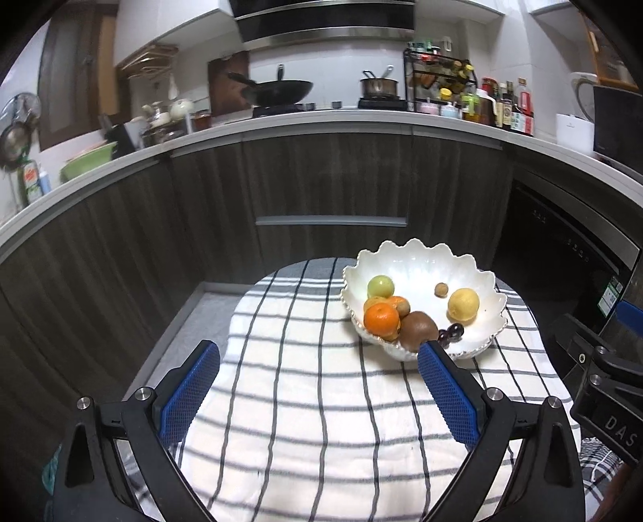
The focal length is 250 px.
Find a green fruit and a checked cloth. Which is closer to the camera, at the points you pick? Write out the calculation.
Green fruit: at (381, 286), depth ≈ 40.7 cm
Checked cloth: at (306, 402), depth ≈ 29.4 cm
Compare the depths: 29.4 < 40.7
Closer: checked cloth
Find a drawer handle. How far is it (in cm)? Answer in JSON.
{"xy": [332, 221], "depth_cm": 91.3}
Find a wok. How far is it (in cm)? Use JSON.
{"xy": [281, 90], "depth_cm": 80.1}
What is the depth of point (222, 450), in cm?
23.0
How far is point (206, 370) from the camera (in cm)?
9.1
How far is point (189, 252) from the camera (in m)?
1.094
